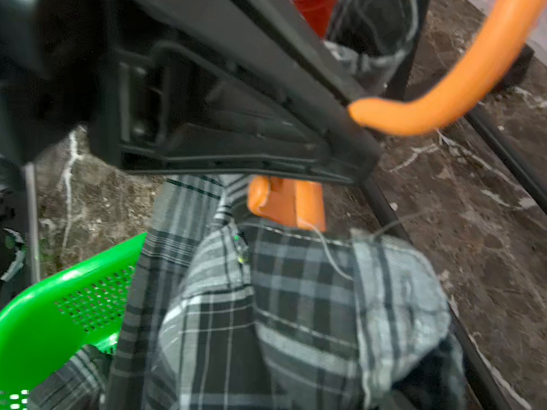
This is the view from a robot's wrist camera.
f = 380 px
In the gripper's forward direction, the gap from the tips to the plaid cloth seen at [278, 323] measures 0.007 metres.
